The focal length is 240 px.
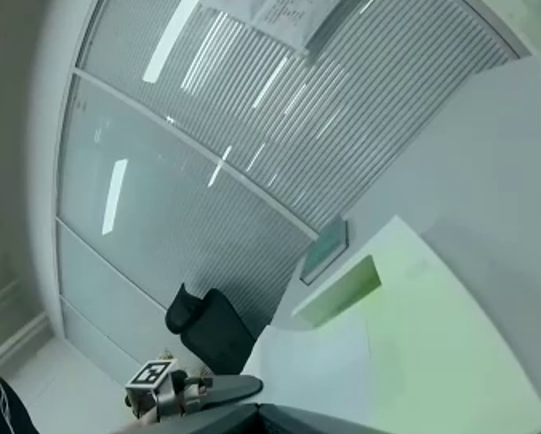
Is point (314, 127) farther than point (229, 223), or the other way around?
point (229, 223)

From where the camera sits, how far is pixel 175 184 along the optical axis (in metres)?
1.215

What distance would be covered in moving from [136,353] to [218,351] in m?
1.396

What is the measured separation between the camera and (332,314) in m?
0.391

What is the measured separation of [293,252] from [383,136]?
0.614 metres

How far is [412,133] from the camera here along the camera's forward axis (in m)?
0.850

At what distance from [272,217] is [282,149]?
0.292 metres

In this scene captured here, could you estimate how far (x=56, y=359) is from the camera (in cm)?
235.7

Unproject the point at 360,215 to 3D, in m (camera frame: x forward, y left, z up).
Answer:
(0.746, -0.280, 0.013)

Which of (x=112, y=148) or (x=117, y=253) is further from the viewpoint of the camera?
(x=117, y=253)

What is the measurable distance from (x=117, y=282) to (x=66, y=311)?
143.3 cm

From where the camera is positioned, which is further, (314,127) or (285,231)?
(285,231)

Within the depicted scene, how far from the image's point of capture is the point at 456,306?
0.127 meters

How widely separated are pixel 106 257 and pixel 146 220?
23.65 inches

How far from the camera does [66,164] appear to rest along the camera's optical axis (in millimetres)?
1426

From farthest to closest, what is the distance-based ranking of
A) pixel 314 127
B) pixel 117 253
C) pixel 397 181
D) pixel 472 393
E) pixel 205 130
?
pixel 117 253 → pixel 205 130 → pixel 314 127 → pixel 397 181 → pixel 472 393

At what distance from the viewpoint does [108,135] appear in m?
1.248

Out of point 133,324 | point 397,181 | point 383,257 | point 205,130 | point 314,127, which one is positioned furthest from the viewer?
point 133,324

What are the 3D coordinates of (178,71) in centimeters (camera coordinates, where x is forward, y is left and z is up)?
(103.4, 39.4, 66.8)

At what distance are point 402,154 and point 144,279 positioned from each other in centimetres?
162.9

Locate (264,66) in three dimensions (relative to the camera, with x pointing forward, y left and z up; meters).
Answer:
(0.938, 0.019, 0.594)

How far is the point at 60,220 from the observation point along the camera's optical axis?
163.1 cm

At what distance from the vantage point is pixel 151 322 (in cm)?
167.5
